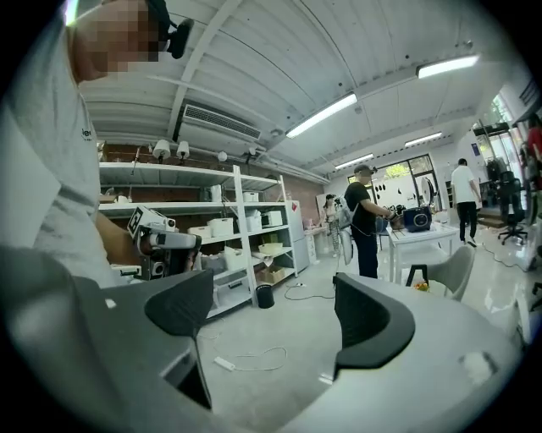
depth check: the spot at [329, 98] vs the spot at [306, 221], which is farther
The spot at [306, 221]
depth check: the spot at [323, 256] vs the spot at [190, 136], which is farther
The spot at [323, 256]
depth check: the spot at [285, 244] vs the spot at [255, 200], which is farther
The spot at [285, 244]
